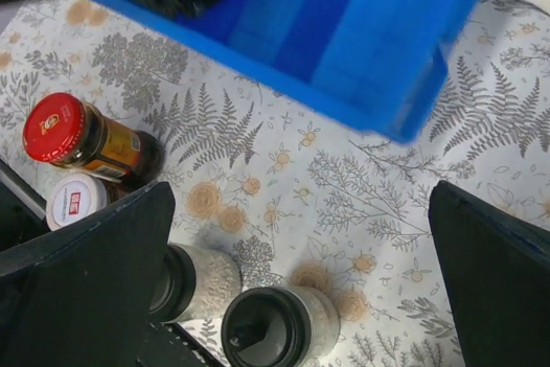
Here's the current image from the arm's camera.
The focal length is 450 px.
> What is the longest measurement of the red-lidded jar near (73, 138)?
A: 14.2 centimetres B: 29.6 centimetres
A
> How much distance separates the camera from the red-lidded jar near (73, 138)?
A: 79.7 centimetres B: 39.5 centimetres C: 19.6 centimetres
B
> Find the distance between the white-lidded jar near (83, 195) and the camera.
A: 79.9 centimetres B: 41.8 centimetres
B
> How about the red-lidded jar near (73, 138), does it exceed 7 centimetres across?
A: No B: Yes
A
